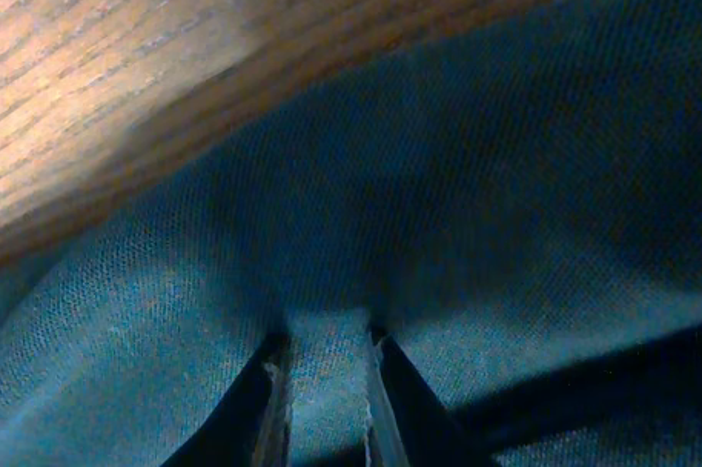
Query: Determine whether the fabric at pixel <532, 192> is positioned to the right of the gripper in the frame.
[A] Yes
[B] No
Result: [A]
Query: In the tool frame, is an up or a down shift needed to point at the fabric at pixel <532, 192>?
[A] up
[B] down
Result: [A]
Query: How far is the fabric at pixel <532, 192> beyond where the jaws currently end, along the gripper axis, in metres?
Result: 0.010 metres
